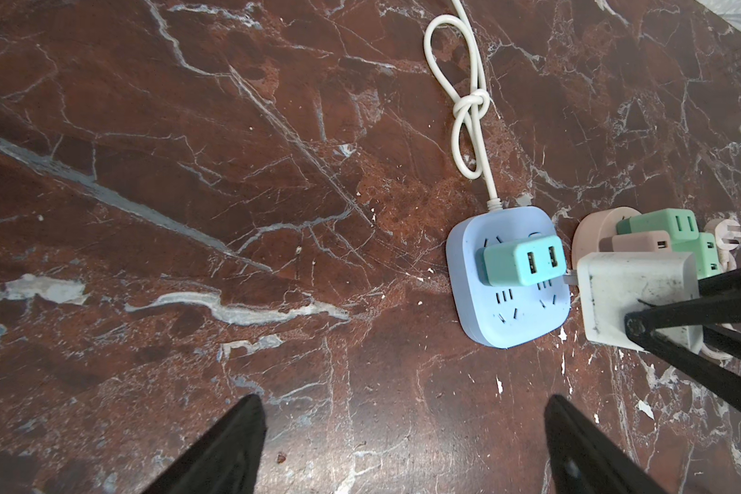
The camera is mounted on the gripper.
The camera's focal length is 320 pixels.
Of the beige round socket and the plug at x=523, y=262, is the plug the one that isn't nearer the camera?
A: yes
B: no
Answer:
B
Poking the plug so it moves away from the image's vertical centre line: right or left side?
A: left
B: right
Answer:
A
